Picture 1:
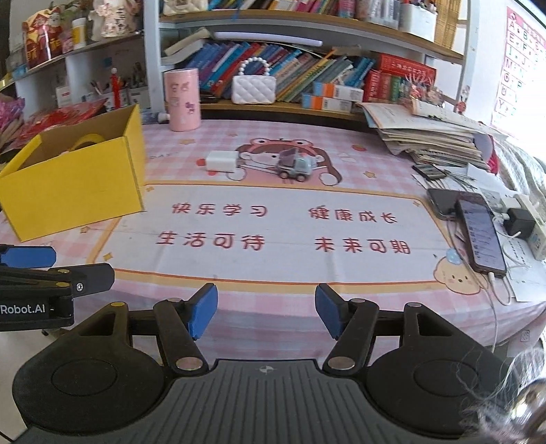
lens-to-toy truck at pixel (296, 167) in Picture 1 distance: 41.9 centimeters
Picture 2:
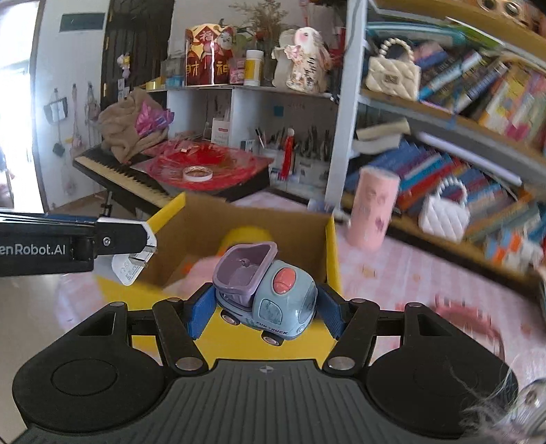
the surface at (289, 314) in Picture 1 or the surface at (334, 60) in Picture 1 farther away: The surface at (334, 60) in Picture 1
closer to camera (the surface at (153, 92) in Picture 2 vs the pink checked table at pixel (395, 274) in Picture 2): The pink checked table at pixel (395, 274) in Picture 2
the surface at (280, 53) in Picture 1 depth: 64.3 centimeters
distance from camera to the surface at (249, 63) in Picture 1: 64.5 centimeters
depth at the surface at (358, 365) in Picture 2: 5.5 centimeters
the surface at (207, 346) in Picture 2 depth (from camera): 22.1 centimeters
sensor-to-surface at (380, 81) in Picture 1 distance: 68.9 centimeters
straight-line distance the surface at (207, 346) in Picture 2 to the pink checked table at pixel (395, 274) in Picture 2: 38.2 centimeters
